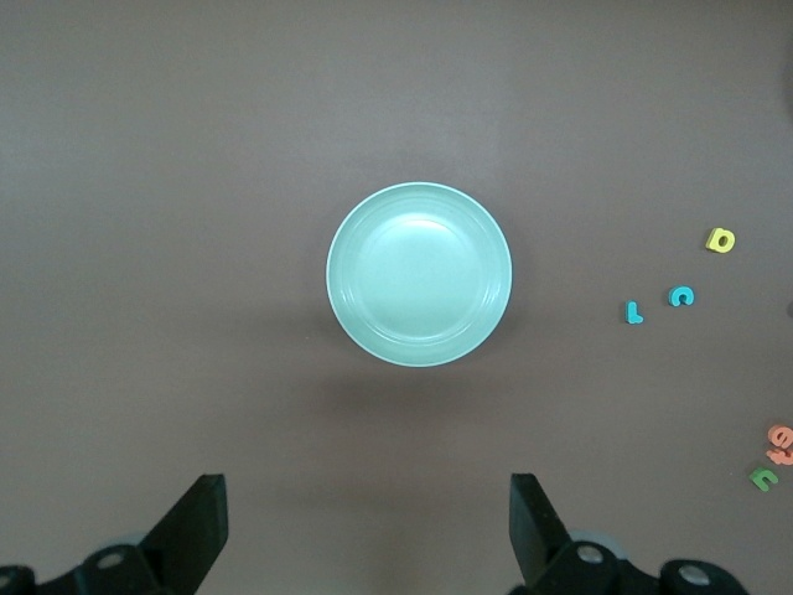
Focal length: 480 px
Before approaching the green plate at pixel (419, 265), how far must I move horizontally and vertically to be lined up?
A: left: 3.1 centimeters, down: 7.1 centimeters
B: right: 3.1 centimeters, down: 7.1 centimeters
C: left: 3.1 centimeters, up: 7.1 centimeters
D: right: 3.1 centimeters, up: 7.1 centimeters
D
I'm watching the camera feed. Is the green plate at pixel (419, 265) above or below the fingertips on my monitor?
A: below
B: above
B
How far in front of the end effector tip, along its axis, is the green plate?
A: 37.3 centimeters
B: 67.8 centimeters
A
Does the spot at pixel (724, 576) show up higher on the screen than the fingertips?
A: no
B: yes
A
